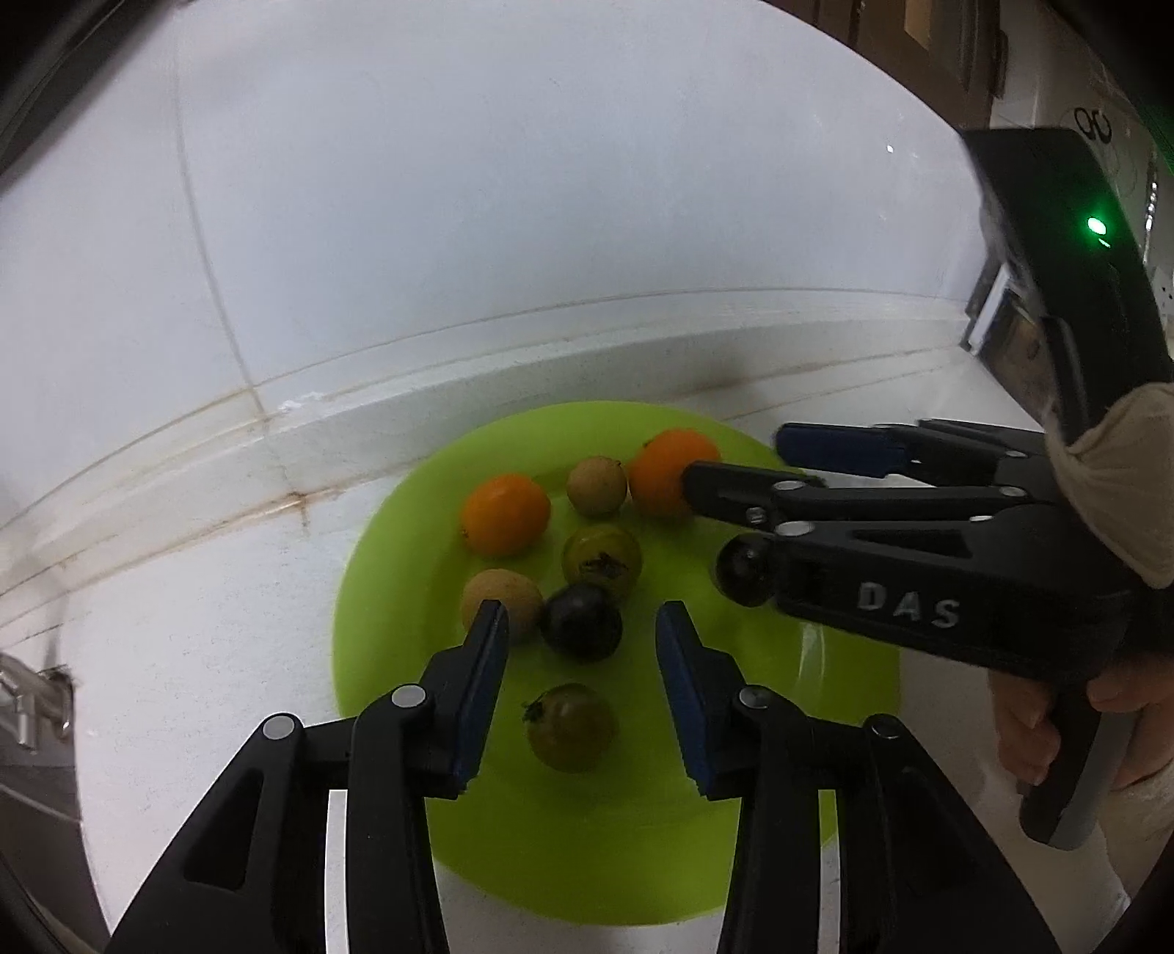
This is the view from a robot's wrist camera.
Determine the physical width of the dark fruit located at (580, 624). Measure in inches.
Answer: Around 1.0 inches, I'd say.
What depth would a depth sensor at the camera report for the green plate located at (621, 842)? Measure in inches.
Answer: Estimated at 4.3 inches.
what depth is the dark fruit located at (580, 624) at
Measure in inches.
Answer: Depth: 5.4 inches.
